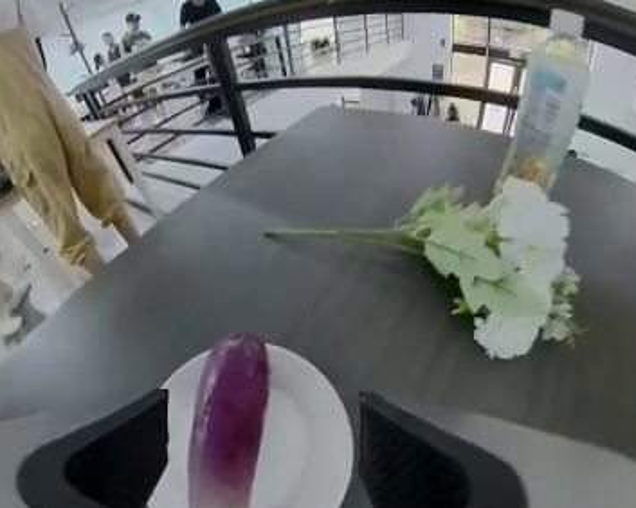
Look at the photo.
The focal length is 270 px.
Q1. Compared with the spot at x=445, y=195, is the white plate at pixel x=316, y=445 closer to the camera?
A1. yep

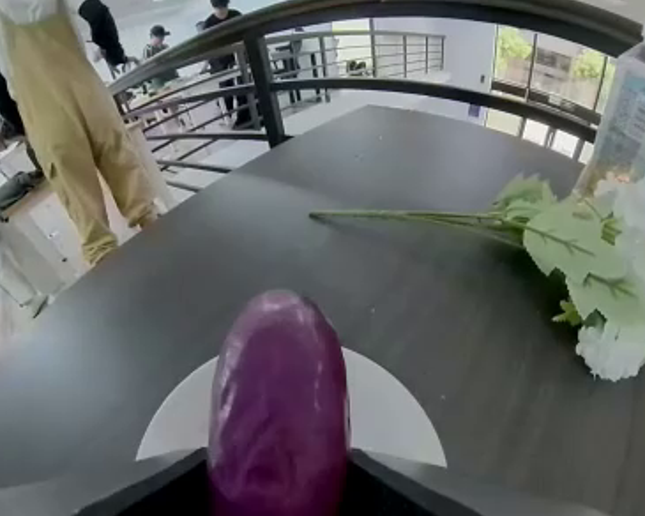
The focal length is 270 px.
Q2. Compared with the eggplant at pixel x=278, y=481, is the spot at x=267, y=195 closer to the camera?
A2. nope

